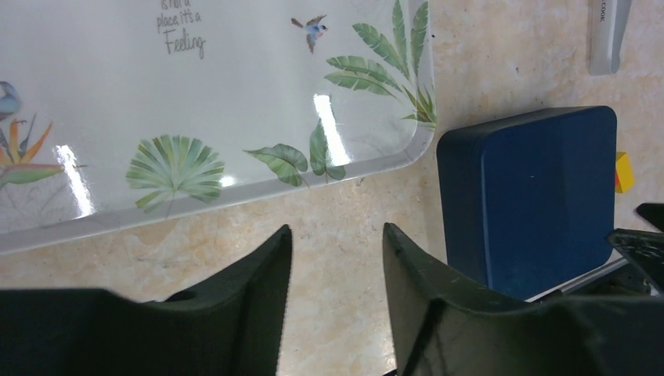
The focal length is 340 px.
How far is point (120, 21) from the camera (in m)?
0.240
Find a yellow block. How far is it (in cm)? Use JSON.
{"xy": [623, 166], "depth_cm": 43.3}
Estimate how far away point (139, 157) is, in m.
0.260
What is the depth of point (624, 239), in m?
0.254
